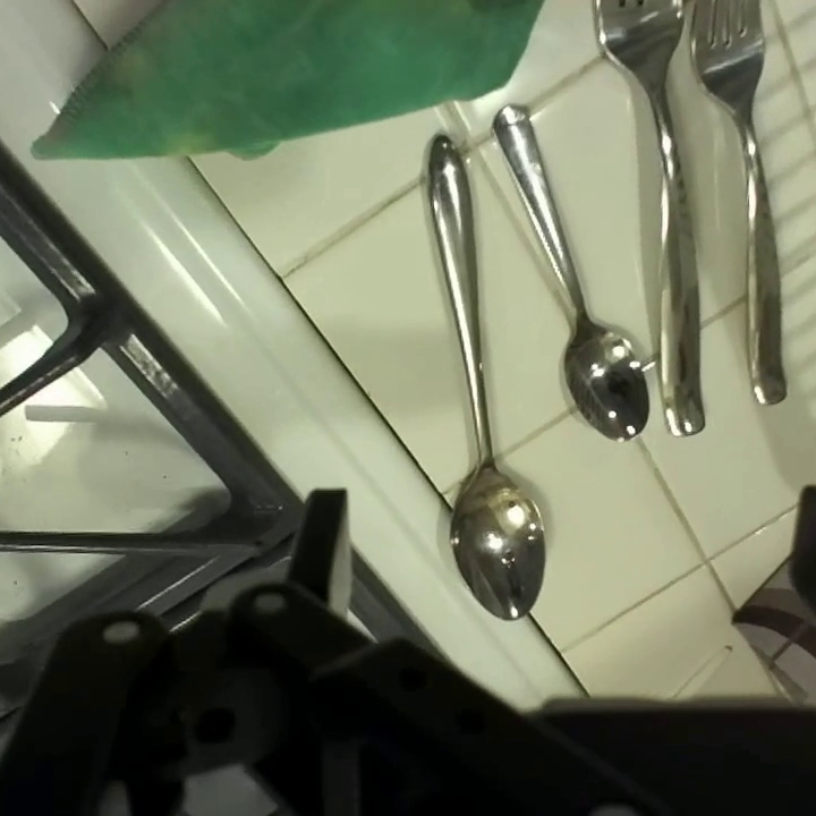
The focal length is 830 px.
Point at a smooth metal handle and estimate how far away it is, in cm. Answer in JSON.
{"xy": [448, 190], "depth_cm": 28.8}
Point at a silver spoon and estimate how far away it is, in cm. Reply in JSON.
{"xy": [604, 383], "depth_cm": 31.7}
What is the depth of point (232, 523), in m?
0.32
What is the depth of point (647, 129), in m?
0.29
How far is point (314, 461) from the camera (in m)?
0.33
